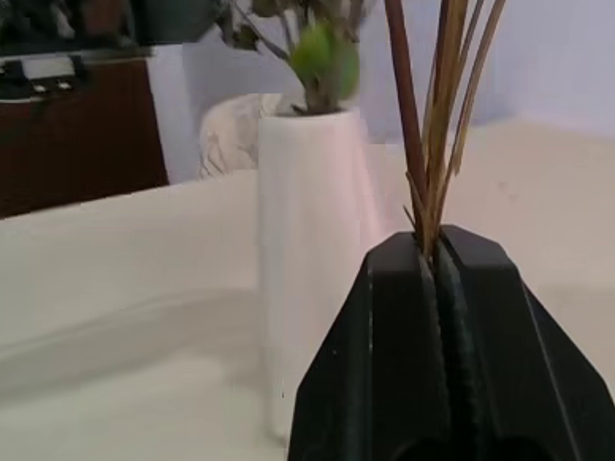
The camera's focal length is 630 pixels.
[request] Tell me which of the spot at pixel (482, 314) and the spot at pixel (38, 73) is more distant from the lens.
[reply] spot at pixel (38, 73)
[request] Hey, which is nearer the camera, the spot at pixel (86, 73) or the spot at pixel (481, 271)?
[reply] spot at pixel (481, 271)
[request] What depth does the camera see the spot at pixel (397, 341) at? Report lengths in centimetres.
[reply] 6.7
[request] I'd like the distance from the camera to the spot at pixel (249, 411). Report lengths in centimetres.
[reply] 31.1
[request] distance from camera to the spot at pixel (284, 278)? Report lengths in centimetres.
[reply] 25.5
